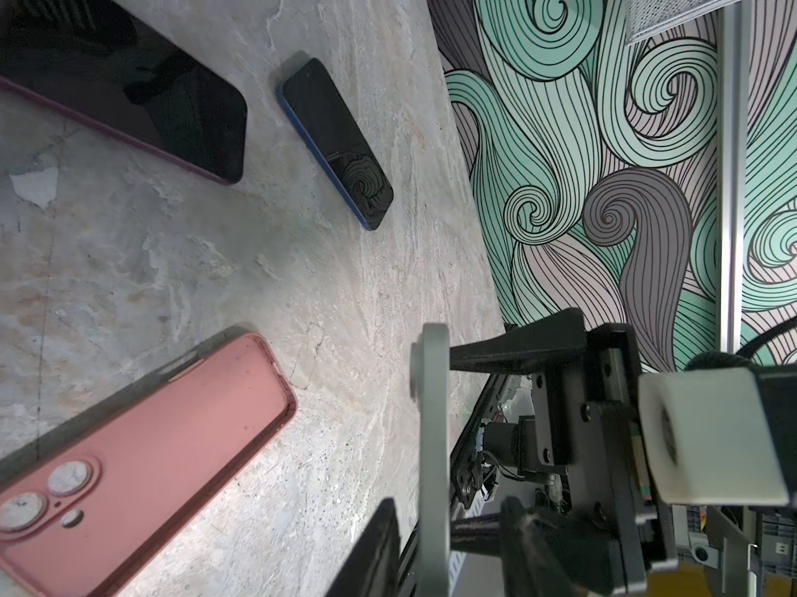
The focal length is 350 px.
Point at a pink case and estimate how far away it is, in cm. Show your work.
Pixel: (162, 457)
Edge pixels: (107, 422), (178, 530)
Size in the image = sqrt((178 - 107)^2 + (530 - 422)^2) = 129 px
Real size ≈ 7.4 cm
Distance = focal length * real size / size in the image = 350 * 7.4 / 129 = 20.1 cm
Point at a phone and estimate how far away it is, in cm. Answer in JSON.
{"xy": [309, 97], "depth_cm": 31.3}
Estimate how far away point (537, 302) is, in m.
0.78
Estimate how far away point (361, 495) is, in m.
0.34
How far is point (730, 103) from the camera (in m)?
0.50
